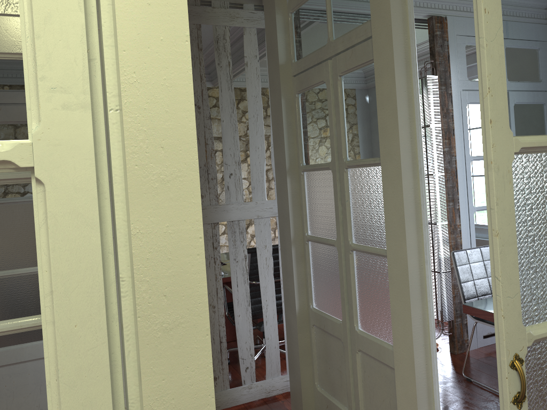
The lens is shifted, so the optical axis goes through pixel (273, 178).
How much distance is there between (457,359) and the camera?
3786mm

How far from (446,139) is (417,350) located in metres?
2.35

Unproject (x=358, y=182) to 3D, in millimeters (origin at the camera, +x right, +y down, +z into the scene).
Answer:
(430, 22, 2386)

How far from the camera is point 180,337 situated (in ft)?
2.18

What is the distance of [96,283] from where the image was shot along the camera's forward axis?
658 millimetres

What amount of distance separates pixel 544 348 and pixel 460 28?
11.4ft

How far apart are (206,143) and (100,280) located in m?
2.56

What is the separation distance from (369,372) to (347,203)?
2.86ft

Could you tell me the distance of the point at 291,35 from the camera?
116 inches

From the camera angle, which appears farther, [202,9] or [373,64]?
[202,9]

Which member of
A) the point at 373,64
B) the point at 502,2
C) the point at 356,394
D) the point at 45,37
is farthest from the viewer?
the point at 356,394

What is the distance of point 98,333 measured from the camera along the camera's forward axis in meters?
0.66

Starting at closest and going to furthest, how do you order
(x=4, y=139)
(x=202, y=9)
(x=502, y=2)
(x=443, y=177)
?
(x=502, y=2) → (x=4, y=139) → (x=202, y=9) → (x=443, y=177)

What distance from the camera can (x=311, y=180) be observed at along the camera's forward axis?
285 cm

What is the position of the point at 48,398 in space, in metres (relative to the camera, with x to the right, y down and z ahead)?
(-0.31, 0.30, 0.64)

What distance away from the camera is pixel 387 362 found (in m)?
2.24

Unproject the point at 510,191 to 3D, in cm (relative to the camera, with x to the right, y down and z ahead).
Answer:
(52, 3, 104)

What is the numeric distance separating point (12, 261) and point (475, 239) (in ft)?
11.4

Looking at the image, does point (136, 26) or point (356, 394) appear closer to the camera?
point (136, 26)

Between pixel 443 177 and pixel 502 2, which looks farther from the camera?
pixel 443 177

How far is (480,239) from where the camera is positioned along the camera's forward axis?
4.03 m

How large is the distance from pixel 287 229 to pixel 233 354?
5.97 ft

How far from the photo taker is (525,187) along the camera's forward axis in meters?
1.08
